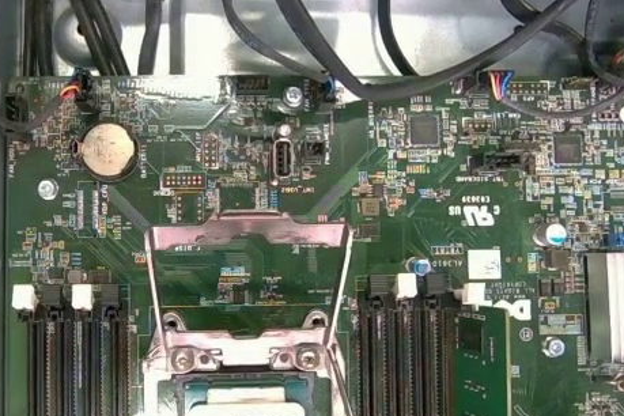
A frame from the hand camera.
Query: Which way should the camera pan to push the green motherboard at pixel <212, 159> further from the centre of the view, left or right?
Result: right
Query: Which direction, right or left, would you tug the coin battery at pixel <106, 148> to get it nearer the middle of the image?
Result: right
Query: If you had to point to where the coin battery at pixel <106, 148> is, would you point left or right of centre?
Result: left
